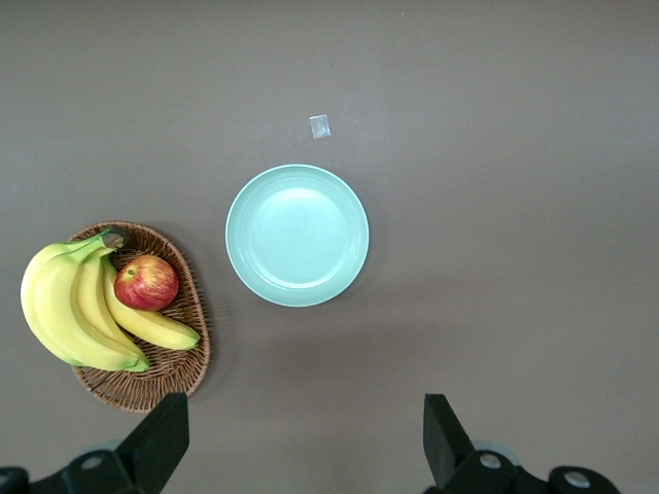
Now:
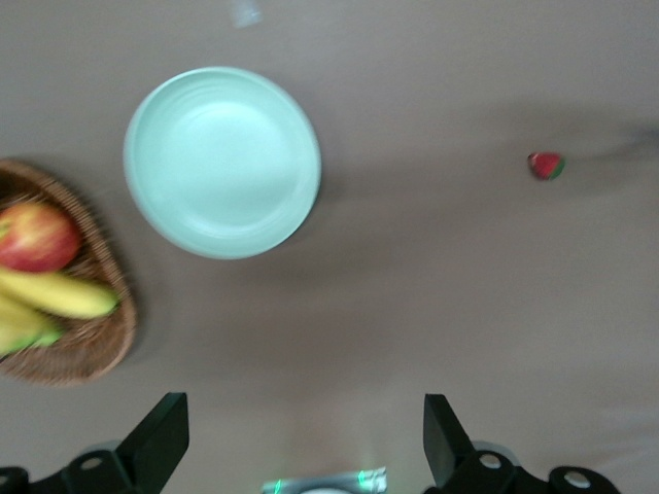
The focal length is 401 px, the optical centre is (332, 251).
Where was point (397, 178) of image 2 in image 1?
[429, 250]
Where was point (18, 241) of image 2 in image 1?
[142, 281]
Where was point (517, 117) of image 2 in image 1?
[523, 206]
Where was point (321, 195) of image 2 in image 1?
[368, 260]
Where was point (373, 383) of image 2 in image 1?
[406, 433]
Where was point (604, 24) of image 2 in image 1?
[584, 141]
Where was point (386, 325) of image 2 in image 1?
[419, 377]
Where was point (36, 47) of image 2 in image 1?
[174, 149]
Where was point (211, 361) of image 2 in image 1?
[265, 402]
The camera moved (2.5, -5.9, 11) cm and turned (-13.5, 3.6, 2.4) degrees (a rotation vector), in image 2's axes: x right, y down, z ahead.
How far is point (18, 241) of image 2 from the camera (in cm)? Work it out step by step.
Same point in image 1: (142, 281)
Lens distortion: small
Corrected for the turn = (142, 281) rotated by (13.5, -3.6, -2.4) degrees = (108, 194)
Disparity in x = 108 − 18 = 90 px
Pixels from centre = 108 − 332 = -224 px
Depth = (focal length × move right − pixels from centre × move ahead) ÷ disparity = (401 × 2.5 − (-224) × 11) ÷ 90 = (1002.5 − (-2464)) ÷ 90 = 3466.5 ÷ 90 = 38.5 cm
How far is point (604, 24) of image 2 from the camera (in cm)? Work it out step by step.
Same point in image 1: (584, 141)
Lens distortion: small
Corrected for the turn = (584, 141) rotated by (13.5, -3.6, -2.4) degrees = (566, 26)
Disparity in x = 566 − 604 = -38 px
Pixels from centre = 566 − 332 = 234 px
Depth = (focal length × move right − pixels from centre × move ahead) ÷ disparity = (401 × 2.5 − 234 × 11) ÷ (-38) = (1002.5 − 2574) ÷ (-38) = -1571.5 ÷ (-38) = 41.4 cm
